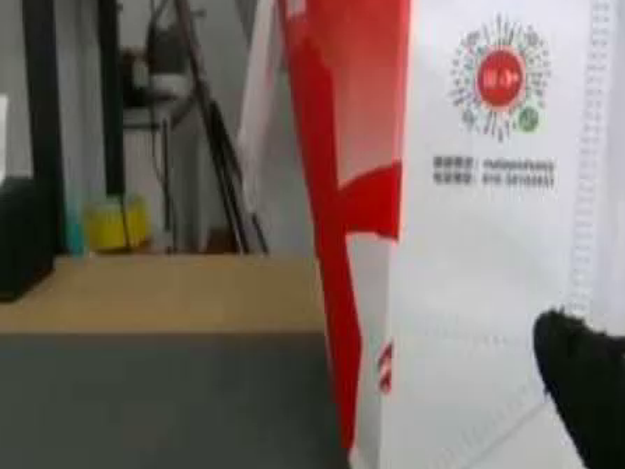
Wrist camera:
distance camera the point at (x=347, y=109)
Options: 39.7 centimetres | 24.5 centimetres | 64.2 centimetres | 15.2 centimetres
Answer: 39.7 centimetres
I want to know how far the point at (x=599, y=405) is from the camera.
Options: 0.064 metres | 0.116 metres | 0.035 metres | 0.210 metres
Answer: 0.116 metres
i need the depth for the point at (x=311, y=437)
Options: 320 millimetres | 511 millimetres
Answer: 511 millimetres
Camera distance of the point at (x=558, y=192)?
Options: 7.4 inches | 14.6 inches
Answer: 14.6 inches
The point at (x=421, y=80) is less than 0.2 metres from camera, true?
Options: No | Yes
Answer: No
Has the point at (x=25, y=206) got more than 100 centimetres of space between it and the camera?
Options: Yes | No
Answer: No
